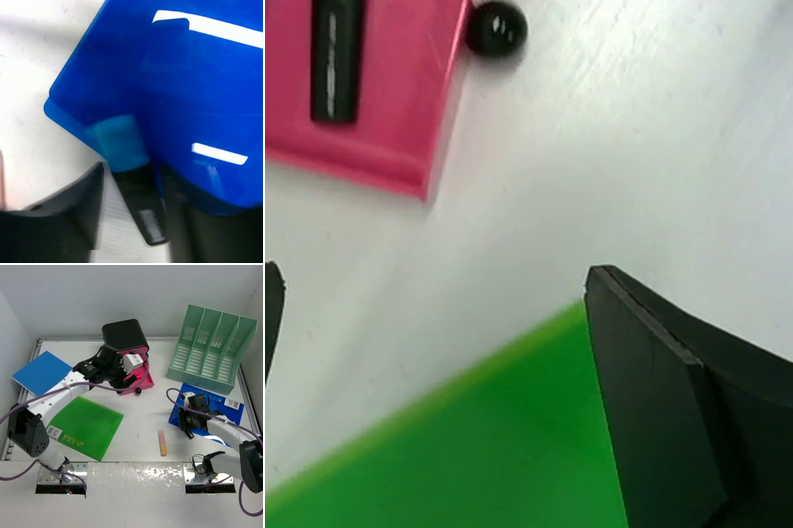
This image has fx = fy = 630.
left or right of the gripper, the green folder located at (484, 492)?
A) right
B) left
A) right
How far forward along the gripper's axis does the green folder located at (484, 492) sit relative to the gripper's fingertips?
15 millimetres
